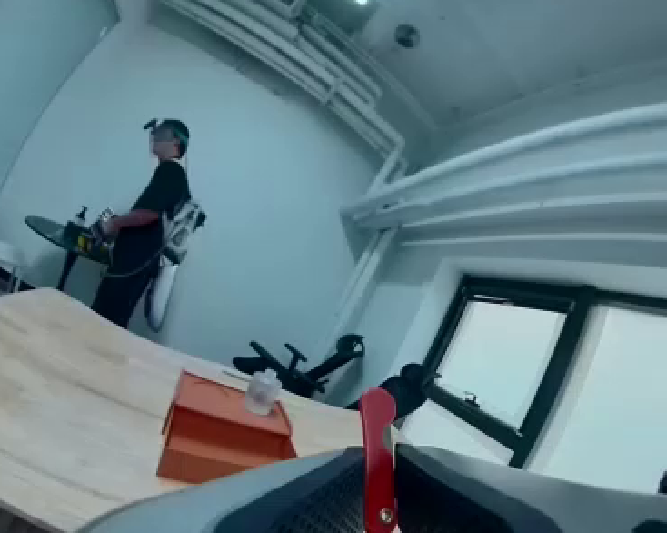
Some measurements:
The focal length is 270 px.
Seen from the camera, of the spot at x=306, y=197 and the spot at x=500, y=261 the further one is the spot at x=306, y=197.
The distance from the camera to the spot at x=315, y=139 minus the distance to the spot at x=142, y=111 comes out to 0.6 meters.
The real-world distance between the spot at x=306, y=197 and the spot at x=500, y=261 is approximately 1.8 meters.
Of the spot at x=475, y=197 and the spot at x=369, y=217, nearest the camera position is the spot at x=475, y=197.
